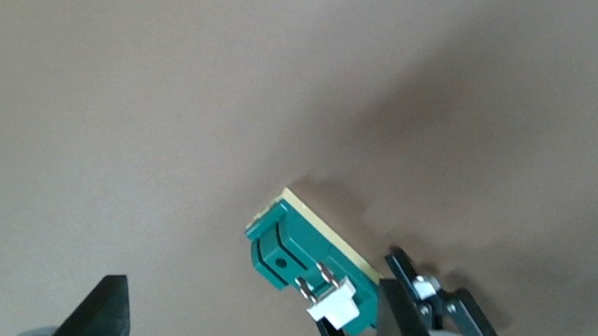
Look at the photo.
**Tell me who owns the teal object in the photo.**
Can't tell from the photo.

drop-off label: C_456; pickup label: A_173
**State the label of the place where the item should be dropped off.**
The drop-off label is C_456.

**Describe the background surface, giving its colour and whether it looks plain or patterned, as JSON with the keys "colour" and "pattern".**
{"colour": "greyish beige", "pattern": "plain"}

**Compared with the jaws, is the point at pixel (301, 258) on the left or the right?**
right

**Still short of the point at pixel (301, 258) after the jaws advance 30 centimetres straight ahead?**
no

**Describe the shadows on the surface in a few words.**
Soft and blurry, mostly on the right.

